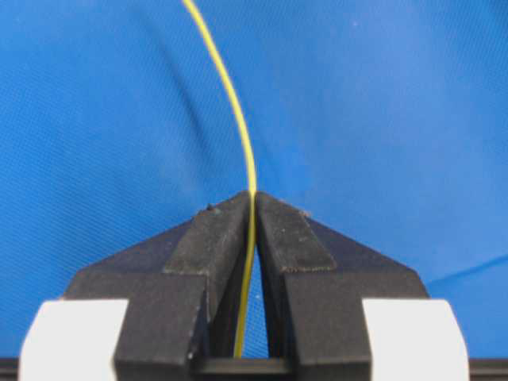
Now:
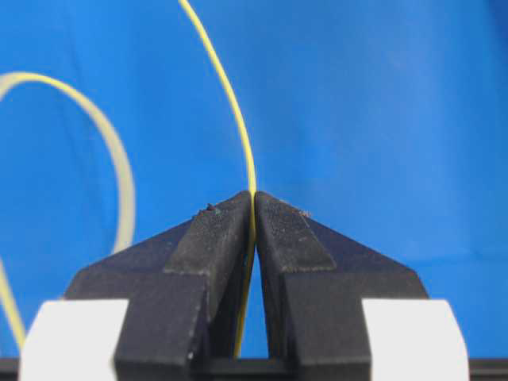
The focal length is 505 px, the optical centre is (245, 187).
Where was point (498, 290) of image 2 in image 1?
out of view
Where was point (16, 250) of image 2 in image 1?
out of view
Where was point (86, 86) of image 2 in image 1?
out of view
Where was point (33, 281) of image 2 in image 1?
out of view
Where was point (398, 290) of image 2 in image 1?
on the gripper
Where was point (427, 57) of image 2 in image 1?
out of view
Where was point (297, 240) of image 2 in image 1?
on the gripper
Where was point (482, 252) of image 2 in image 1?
out of view
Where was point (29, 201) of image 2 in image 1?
out of view
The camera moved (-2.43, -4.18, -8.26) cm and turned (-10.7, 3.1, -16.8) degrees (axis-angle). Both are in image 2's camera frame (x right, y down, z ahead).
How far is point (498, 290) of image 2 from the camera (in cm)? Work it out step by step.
Same point in image 1: out of view, so can't triangulate
Depth ≈ 28.7 cm
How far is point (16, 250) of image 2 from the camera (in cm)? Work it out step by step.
Same point in image 1: out of view, so can't triangulate
Depth ≈ 24.1 cm
